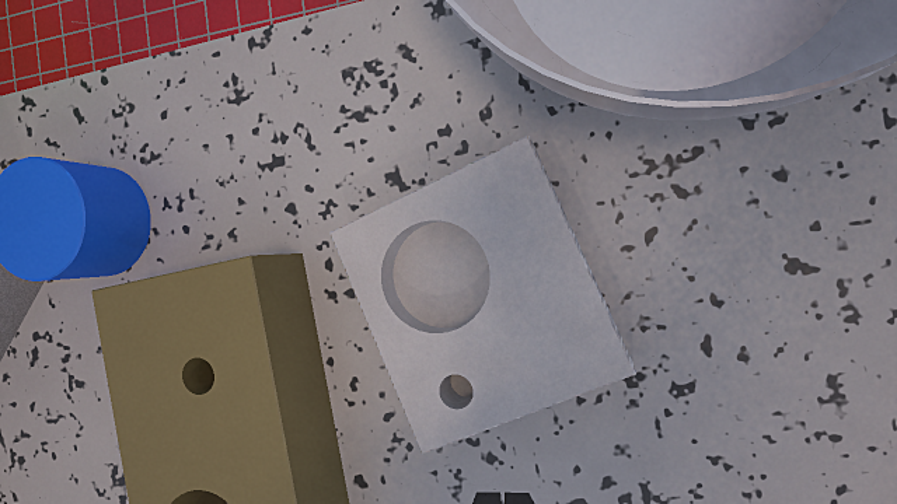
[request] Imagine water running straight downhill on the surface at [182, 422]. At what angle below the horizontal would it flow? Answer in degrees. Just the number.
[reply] 0
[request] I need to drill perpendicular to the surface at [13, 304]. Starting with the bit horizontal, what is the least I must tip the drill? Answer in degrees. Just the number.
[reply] 0
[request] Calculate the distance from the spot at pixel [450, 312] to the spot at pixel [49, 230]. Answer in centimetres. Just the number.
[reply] 14.2
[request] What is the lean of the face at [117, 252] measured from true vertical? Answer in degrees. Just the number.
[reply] 0
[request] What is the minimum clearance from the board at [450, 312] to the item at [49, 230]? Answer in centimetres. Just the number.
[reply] 8.4
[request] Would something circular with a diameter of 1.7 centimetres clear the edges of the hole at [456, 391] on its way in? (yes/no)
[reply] No
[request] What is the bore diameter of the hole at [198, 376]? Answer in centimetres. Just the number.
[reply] 1.2
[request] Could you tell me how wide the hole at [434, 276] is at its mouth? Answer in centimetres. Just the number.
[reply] 3.6
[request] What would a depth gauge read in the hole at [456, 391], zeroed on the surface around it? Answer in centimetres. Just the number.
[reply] 1.5
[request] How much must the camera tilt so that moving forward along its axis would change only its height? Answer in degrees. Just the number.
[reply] 14
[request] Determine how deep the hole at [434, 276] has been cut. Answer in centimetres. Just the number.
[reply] 1.2
